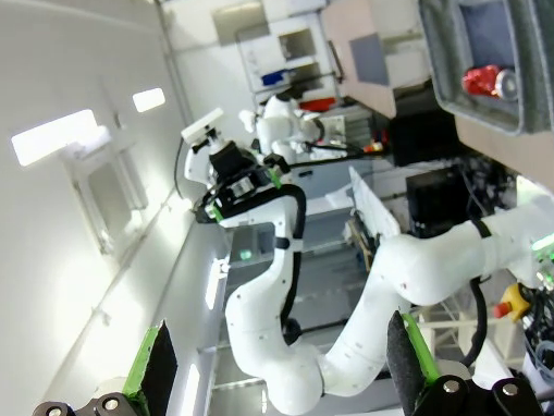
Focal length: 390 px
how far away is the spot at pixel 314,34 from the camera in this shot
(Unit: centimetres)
517.4
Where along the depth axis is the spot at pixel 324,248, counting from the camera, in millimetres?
5460
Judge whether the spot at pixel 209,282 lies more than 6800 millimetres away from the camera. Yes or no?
No.
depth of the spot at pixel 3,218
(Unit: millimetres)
1660
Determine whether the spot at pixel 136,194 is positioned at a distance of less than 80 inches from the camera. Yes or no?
No.
